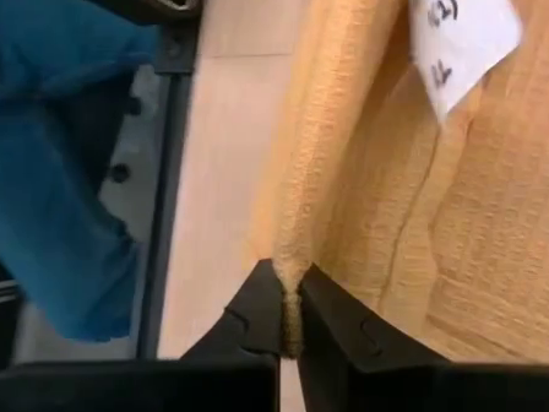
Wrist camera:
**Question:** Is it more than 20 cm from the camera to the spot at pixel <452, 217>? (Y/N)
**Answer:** N

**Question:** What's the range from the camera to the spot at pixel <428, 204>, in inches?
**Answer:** 4.6 in

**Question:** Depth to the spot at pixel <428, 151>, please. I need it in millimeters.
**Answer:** 117 mm

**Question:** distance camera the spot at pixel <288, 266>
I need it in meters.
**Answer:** 0.097 m

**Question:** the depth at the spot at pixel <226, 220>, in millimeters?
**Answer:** 154 mm

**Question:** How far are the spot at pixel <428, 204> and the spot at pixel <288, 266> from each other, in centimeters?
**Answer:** 4.8 cm

